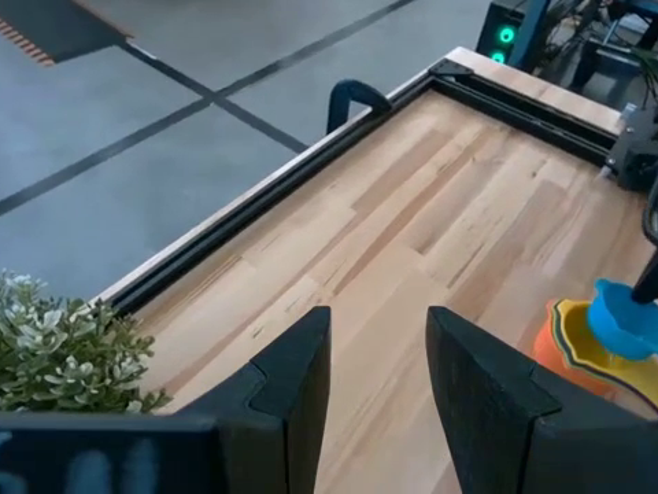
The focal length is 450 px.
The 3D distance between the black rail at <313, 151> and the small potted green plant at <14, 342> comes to 0.46 m.
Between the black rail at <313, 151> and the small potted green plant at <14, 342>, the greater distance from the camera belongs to the black rail.
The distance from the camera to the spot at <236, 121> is 2.08 m.
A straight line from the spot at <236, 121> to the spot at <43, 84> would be 0.96 m long.
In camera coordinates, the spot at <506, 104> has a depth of 0.72 m.
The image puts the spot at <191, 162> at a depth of 1.87 m.
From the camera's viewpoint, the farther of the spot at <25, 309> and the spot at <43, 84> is the spot at <43, 84>.
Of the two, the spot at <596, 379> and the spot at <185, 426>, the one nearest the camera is the spot at <185, 426>.
